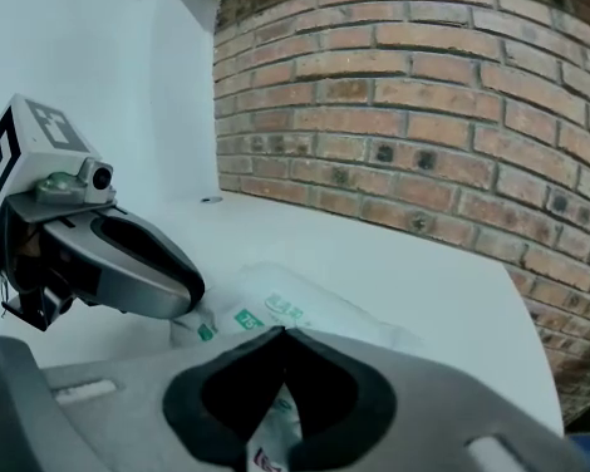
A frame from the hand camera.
how far between pixel x=392, y=249 and pixel x=116, y=251
Report lengths in cm.
36.7
How far off is pixel x=442, y=197 from whoever took this picture in cm?
31.2
From the camera, how far is pixel x=308, y=96 in cm?
36.8
Where along the depth axis is pixel x=168, y=294, counting from the camera in cm?
9.2
I want to know how far pixel x=165, y=259 is from the camera. Report lengths in cm.
13.1
Tell me the distance between pixel x=168, y=294 and pixel x=308, y=96. Report lengths in cm.
45.4
How much deeper does pixel x=392, y=249 sit in the image than pixel x=116, y=251 in cm?
23.9
i need the depth for pixel x=304, y=187
Report lengths in cm.
46.2
